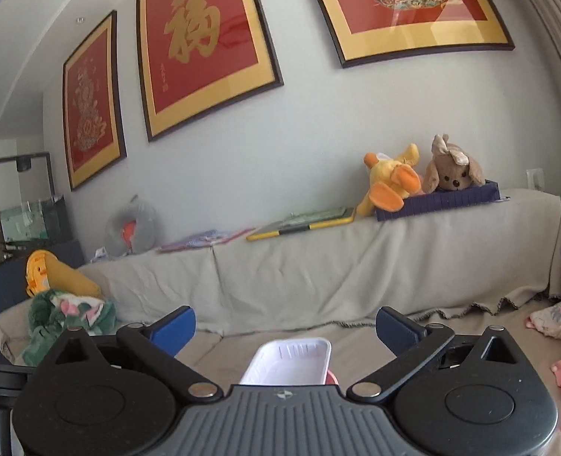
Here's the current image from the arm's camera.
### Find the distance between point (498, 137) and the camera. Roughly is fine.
29 inches

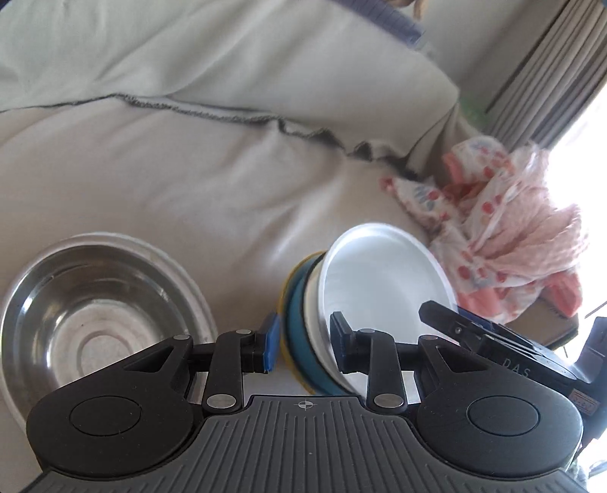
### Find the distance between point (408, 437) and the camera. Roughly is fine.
2 inches

